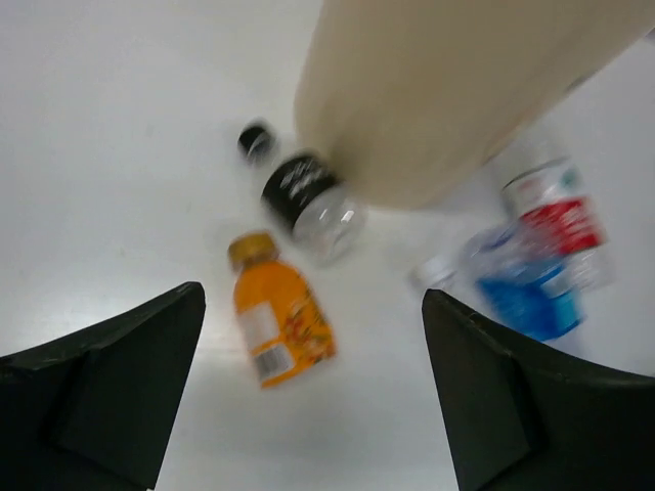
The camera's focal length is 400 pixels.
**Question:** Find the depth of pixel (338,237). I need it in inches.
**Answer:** 13

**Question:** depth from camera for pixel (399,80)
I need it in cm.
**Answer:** 25

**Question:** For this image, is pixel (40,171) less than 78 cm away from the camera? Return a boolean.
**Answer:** true

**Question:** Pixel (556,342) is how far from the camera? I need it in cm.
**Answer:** 40

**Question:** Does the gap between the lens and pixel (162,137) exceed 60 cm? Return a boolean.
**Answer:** false

